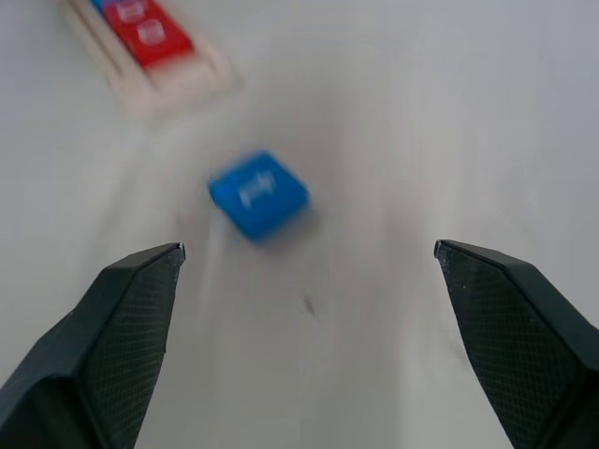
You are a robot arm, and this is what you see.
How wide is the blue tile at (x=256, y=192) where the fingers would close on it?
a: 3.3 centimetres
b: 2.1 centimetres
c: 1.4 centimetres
a

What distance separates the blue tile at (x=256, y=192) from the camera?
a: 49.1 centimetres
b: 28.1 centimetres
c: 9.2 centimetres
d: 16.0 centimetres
d

